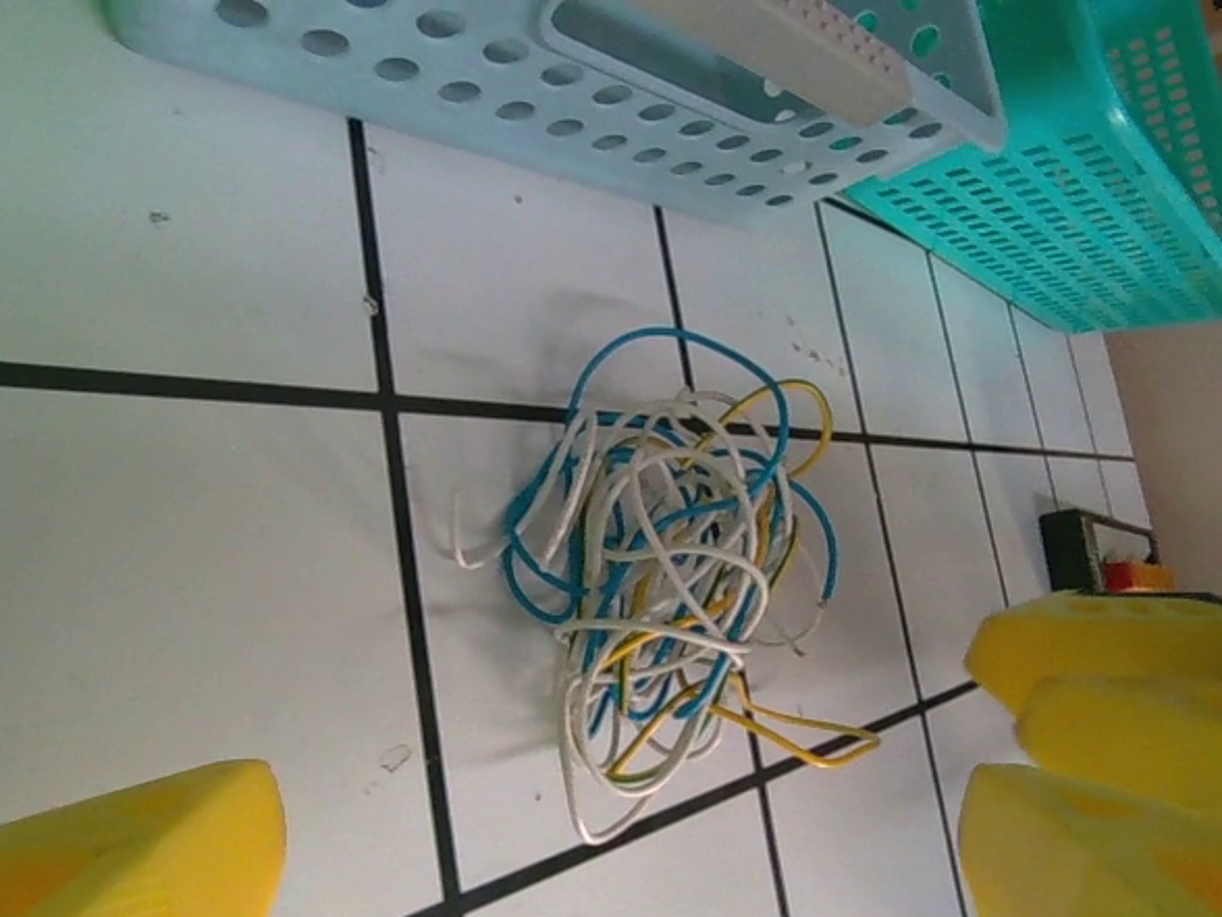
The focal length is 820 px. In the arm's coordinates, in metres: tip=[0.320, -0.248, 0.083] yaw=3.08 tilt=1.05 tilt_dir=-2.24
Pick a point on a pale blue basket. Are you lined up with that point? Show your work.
Pale blue basket: pixel (364, 71)
Where the gripper would land if lowered straight down: (323, 796)
Gap right in the image ≈ -0.019 m (measured parallel to the ground, though from here the point appears right of the landing spot)
Gap up in the image ≈ 0.132 m
Image right, in the arm's axes = (cos(yaw), sin(yaw)) = (cos(3.08), sin(3.08)) = (-0.998, 0.062)
Image up, in the arm's axes = (-sin(yaw), cos(yaw)) = (-0.062, -0.998)
Move = gap right · image right + gap up · image up = -0.019 · (-0.998, 0.062) + 0.132 · (-0.062, -0.998) = (0.011, -0.133) m
Target = tip + move = (0.320, -0.248) + (0.011, -0.133) = (0.331, -0.381) m
Distance to move = √(0.011² + (-0.133)²) = 0.133 m
Lined up (within 0.02 m)? 0.133 ≥ 0.02, so no
